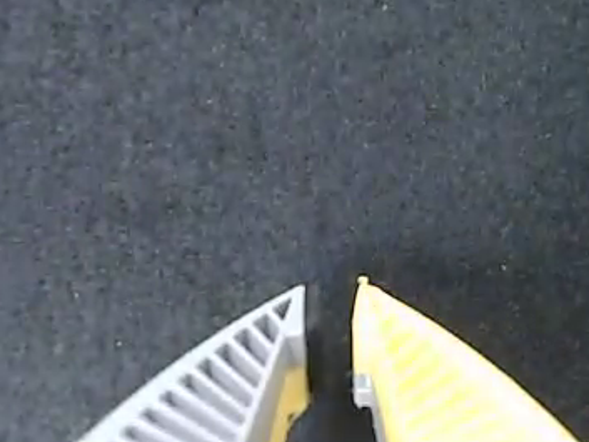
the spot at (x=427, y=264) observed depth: 5.9 in
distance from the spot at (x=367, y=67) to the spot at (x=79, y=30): 2.3 in
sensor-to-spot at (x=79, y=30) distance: 6.1 in
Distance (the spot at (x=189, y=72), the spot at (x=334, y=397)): 2.8 in
